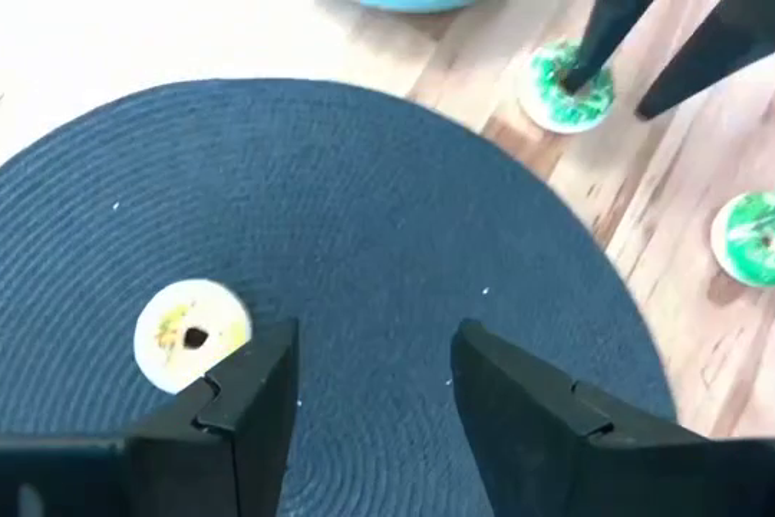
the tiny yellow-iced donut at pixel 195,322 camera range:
20.7 cm
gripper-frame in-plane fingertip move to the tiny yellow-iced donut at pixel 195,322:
Left by 7.5 cm, then down by 4.0 cm
